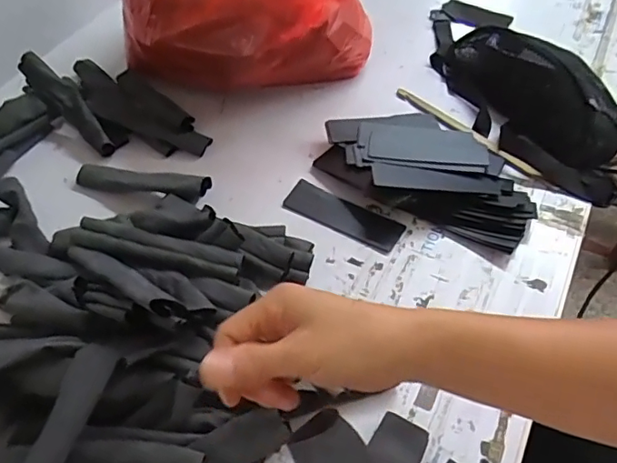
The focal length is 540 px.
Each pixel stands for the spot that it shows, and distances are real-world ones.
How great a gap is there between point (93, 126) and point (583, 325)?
641 mm

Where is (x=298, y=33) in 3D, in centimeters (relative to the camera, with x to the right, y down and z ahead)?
(-1.3, -25.4, 68.2)

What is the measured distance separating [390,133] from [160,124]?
0.32 m

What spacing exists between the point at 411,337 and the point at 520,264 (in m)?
0.33

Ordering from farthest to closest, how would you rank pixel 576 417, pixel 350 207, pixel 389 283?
pixel 350 207 > pixel 389 283 > pixel 576 417

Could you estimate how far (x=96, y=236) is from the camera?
57.5cm

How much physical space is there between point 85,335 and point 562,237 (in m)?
0.52

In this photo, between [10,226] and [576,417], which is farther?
[10,226]

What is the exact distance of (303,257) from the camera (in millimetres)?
596

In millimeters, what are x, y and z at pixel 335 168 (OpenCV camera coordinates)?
(36, -81, 694)

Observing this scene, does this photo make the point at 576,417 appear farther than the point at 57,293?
No

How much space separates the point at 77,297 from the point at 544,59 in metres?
0.66

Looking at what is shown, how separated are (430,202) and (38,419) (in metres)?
0.46

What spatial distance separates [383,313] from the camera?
33.6cm

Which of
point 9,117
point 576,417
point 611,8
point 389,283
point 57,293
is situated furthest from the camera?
point 611,8

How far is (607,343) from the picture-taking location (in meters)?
0.34

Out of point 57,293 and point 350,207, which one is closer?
point 57,293

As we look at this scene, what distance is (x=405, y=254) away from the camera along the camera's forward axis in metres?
0.63

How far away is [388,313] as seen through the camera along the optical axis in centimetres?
33.7

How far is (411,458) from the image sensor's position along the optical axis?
1.571 ft

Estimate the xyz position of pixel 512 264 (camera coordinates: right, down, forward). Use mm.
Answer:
(231, 37, 607)

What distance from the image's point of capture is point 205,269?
551mm

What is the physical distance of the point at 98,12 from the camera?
1.24 meters
